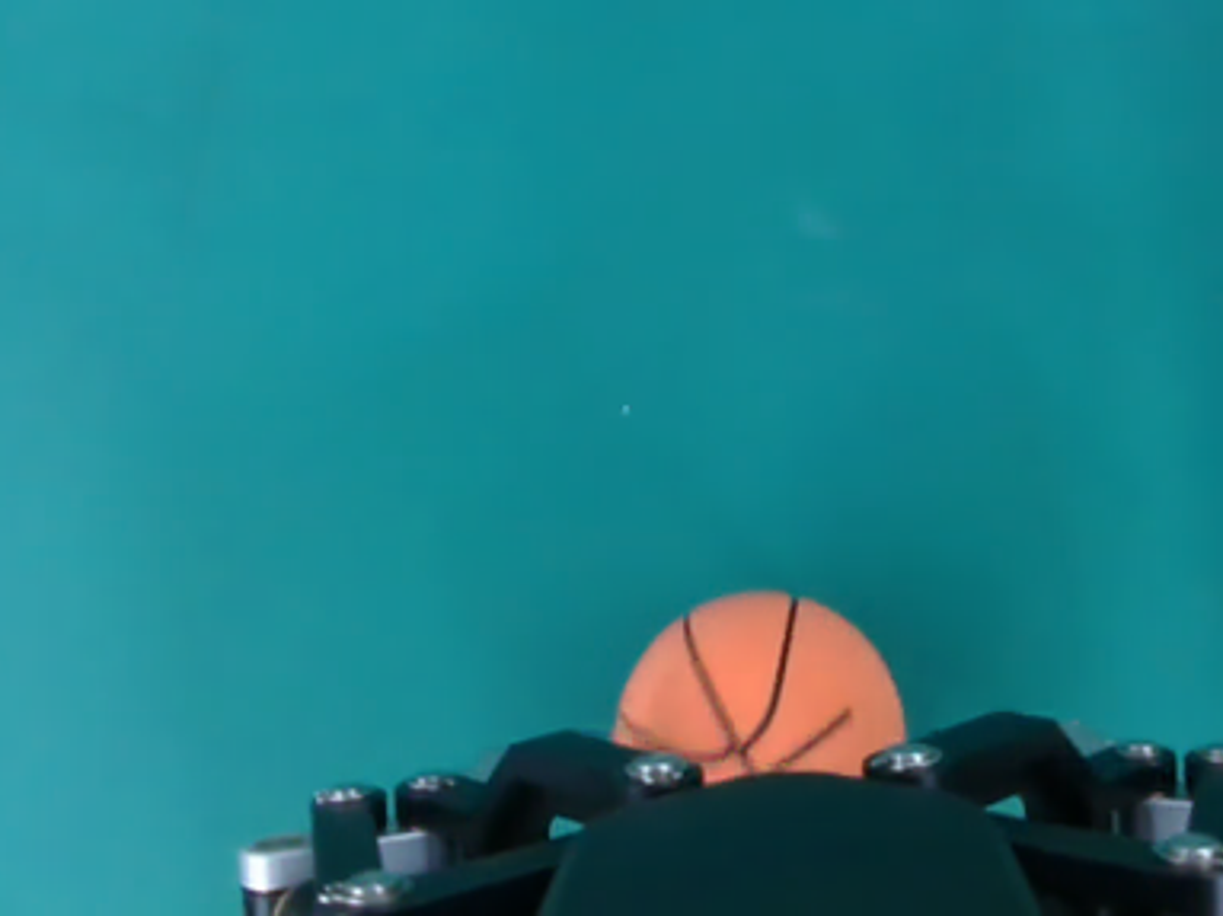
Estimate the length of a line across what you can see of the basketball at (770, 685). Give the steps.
Actual span ≈ 5.3 cm
Edges: (625, 692), (893, 680)
Span in pixels = √((893 - 625)² + (692 - 680)²) = 268 px
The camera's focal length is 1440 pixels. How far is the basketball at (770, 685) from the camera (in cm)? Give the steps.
Depth = focal length · actual span / span in pixels = 1440 · 5.3 / 268 = 28.5 cm
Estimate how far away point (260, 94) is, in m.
0.334
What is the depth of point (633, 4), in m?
0.333
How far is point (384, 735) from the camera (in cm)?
32.8
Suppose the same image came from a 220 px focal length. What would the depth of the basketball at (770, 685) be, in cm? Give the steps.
Depth = focal length · actual span / span in pixels = 220 · 5.3 / 268 = 4.4 cm
